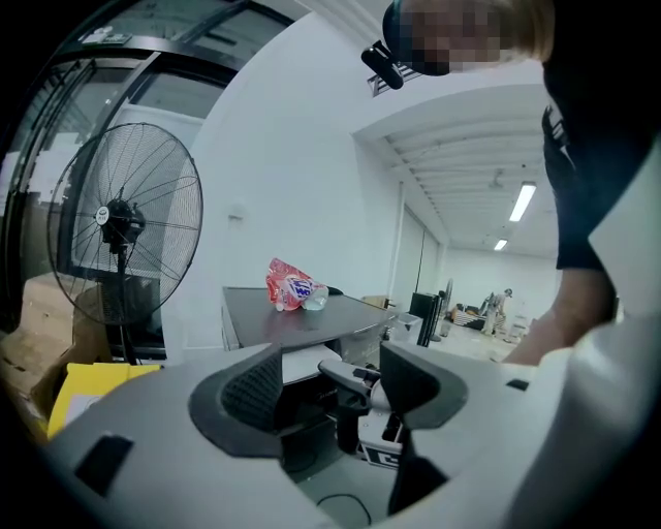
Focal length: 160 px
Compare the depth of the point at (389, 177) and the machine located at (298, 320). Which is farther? The point at (389, 177)
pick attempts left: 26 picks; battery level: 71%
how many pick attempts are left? there are 26 picks left.
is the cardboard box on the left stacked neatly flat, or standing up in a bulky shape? standing up in a bulky shape
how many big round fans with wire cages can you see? just one
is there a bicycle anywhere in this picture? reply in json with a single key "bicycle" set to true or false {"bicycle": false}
